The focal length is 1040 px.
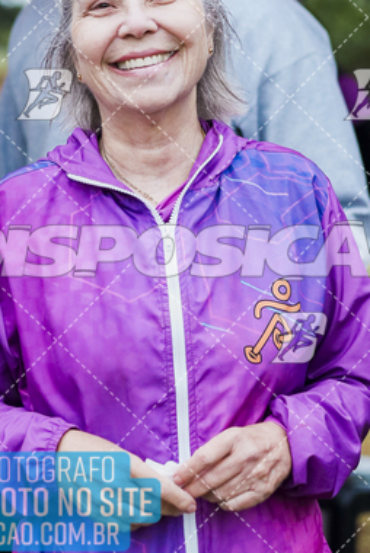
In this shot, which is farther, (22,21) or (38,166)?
(22,21)

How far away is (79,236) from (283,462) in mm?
379

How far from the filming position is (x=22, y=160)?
2095 millimetres

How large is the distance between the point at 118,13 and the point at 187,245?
0.32 m

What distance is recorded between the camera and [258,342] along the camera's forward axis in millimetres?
1358

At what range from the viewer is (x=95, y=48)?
1.36 m

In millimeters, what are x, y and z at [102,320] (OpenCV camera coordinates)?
(-102, 54, 1316)

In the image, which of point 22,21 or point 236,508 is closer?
point 236,508

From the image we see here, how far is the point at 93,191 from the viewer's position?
1377 mm

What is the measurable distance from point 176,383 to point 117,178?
275mm

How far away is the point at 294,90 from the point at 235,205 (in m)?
0.50

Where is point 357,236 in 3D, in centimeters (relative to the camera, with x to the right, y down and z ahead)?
(27, -6, 167)

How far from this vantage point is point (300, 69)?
1.81 metres

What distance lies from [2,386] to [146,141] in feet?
1.22

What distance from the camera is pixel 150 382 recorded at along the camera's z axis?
4.34 ft

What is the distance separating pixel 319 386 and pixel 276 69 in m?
0.65

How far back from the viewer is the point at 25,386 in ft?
4.57

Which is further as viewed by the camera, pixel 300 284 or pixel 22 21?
pixel 22 21

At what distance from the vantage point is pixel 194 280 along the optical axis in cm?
133

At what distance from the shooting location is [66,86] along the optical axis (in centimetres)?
152

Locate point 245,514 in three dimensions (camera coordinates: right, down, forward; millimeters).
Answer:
(77, 298, 1377)
